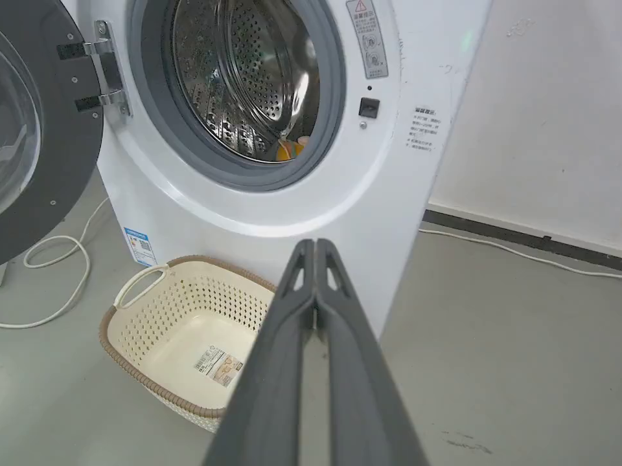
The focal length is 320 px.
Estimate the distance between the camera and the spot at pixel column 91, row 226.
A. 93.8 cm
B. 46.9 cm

A.

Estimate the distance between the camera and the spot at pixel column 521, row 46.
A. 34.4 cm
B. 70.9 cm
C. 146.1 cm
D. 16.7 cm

B.

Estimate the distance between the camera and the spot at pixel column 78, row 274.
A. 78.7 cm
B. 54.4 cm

A.

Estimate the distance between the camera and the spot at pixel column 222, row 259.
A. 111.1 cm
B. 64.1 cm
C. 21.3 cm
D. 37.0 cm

B.

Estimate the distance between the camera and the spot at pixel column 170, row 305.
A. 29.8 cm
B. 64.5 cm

B.

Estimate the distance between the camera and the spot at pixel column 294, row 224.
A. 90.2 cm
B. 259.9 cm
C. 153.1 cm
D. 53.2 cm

D.

